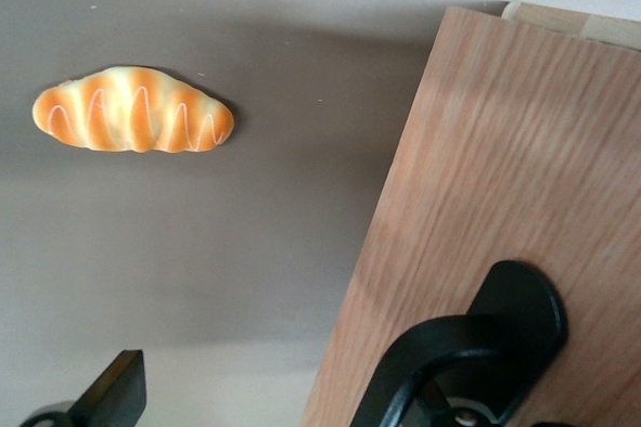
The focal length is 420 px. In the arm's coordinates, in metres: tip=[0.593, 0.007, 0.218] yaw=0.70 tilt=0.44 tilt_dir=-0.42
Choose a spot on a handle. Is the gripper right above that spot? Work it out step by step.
Handle: at (458, 357)
Where the gripper would land: (228, 136)
Offset right in the picture ≈ 0.049 m
Offset up in the picture ≈ 0.030 m, ignoring height (the point only appears below the landing spot because of the viewpoint)
Picture right, in the arm's axes = (cos(yaw), sin(yaw)) = (cos(0.70), sin(0.70)) = (0.765, 0.644)
Picture up, in the arm's axes = (-sin(yaw), cos(yaw)) = (-0.644, 0.765)
Move = offset right * picture right + offset up * picture up = 0.049 * (0.765, 0.644) + 0.030 * (-0.644, 0.765) = (0.018, 0.055) m
Target = tip + move = (0.593, 0.007) + (0.018, 0.055) = (0.611, 0.062) m
Length of the move = sqrt(0.018^2 + 0.055^2) = 0.058 m
Lined up (within 0.02 m)? 0.058 >= 0.02, so no
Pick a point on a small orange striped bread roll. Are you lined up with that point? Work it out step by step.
Small orange striped bread roll: at (133, 110)
Where the gripper would land: (228, 136)
Offset right in the picture ≈ -0.062 m
Offset up in the picture ≈ 0.032 m
Picture right, in the arm's axes = (cos(yaw), sin(yaw)) = (cos(0.70), sin(0.70)) = (0.765, 0.644)
Picture up, in the arm's axes = (-sin(yaw), cos(yaw)) = (-0.644, 0.765)
Move = offset right * picture right + offset up * picture up = -0.062 * (0.765, 0.644) + 0.032 * (-0.644, 0.765) = (-0.068, -0.015) m
Target = tip + move = (0.593, 0.007) + (-0.068, -0.015) = (0.525, -0.008) m
Length of the move = sqrt((-0.068)^2 + (-0.015)^2) = 0.070 m
Lined up (within 0.02 m)? 0.070 >= 0.02, so no
